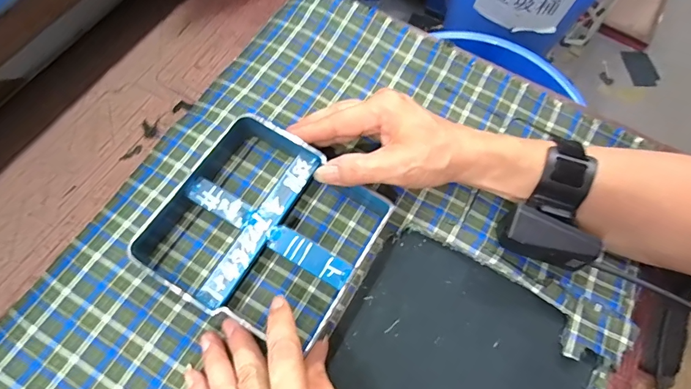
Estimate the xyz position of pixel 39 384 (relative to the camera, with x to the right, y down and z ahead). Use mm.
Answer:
(-211, 131, 277)

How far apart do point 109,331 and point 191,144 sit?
0.162 meters

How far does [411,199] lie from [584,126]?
195mm

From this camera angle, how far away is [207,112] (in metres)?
0.374

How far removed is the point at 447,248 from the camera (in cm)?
34.7

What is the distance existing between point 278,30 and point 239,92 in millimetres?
90

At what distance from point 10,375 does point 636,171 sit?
475mm

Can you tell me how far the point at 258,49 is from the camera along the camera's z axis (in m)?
0.412

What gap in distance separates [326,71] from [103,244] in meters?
0.252

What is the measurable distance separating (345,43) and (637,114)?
1.887 meters

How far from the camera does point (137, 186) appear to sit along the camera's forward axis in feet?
1.126

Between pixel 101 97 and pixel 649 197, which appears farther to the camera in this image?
pixel 101 97

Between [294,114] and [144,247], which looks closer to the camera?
[144,247]

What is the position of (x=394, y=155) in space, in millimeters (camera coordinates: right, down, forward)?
(36, -29, 298)

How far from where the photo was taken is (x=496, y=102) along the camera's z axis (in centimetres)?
39.9

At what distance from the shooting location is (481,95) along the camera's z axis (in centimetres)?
40.2

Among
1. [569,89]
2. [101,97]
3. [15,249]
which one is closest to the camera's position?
[15,249]

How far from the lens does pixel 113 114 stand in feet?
1.242

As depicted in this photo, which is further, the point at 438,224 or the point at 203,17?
the point at 203,17

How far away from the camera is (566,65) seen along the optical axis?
1.786 meters

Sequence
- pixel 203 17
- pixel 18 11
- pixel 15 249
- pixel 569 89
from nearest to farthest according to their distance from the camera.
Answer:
pixel 18 11 < pixel 15 249 < pixel 203 17 < pixel 569 89

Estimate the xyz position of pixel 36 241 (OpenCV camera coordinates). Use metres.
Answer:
(-0.251, 0.039, 0.326)

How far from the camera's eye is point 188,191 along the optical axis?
0.317m
